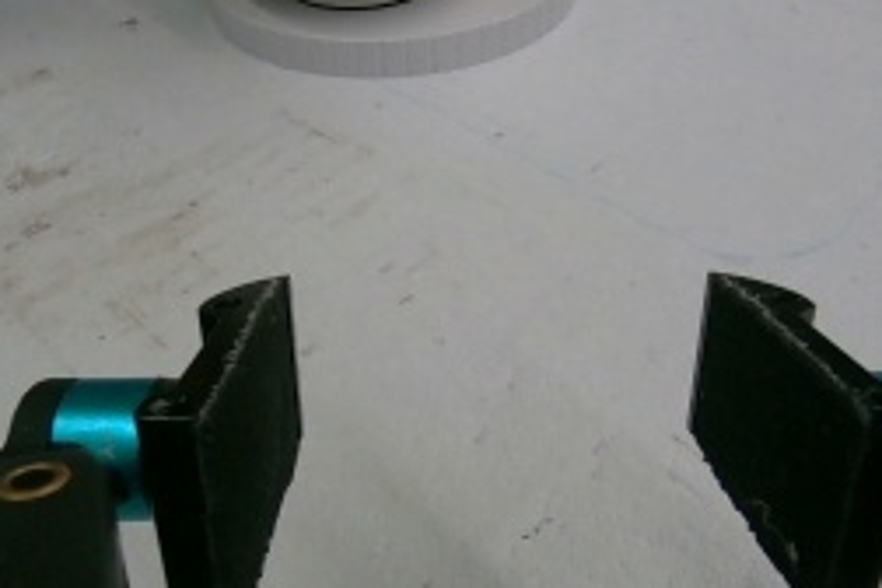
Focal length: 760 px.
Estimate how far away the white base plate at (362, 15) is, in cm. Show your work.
True size ≈ 14.8 cm
Edges: (215, 15), (565, 15)
Apparent size = 565 - 215 = 350 px
Distance = focal length × true size / apparent size = 760 × 14.8 / 350 = 32.1 cm
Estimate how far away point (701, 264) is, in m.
0.224
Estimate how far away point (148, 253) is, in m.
0.236
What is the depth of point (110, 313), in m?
0.219
